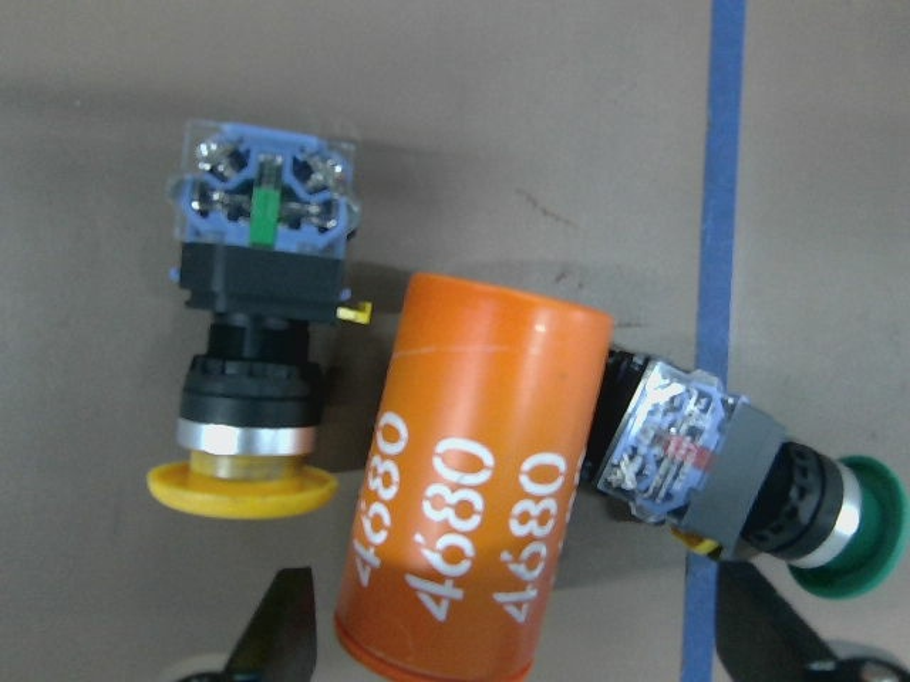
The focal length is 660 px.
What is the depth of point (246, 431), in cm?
12.8
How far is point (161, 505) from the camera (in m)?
0.16
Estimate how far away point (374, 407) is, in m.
0.17
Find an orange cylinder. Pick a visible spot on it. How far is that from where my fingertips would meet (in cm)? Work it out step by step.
Where the fingertips would meet: pixel (510, 579), depth: about 16.0 cm
Orange cylinder: pixel (498, 368), depth: about 12.2 cm
Ahead = object depth - fingertip depth = 12.2 - 16.0 = -3.8 cm
Right of the fingertips: about -0.5 cm
Down from the fingertips: about -5.3 cm
Straight-line distance = sqrt(ahead^2 + right^2 + down^2) = sqrt((-3.8)^2 + (-0.5)^2 + (-5.3)^2) = 6.5 cm
